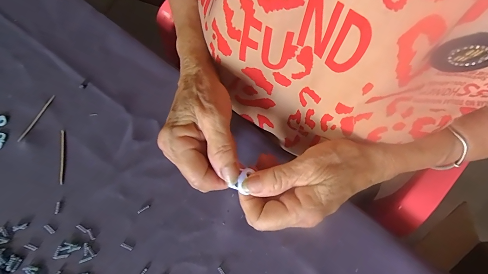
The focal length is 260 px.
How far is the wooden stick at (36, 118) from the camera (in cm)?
29.4
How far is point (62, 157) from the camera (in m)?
0.280
